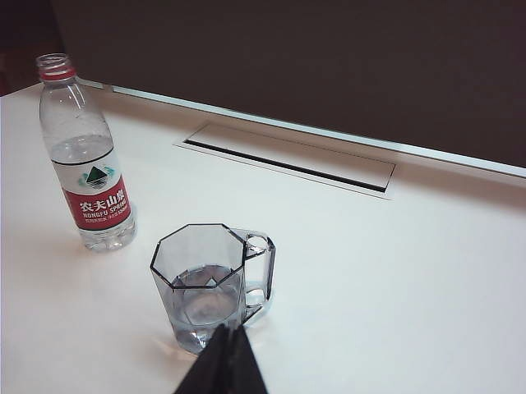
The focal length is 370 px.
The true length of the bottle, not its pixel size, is 226 mm.
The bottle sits 390 mm from the camera.
